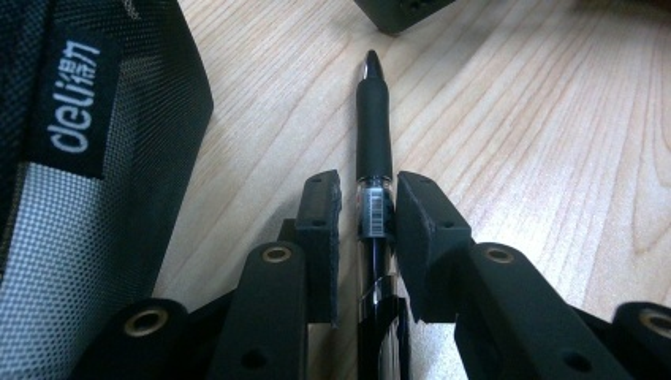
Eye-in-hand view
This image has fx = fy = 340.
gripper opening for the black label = 11 mm
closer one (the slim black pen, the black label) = the black label
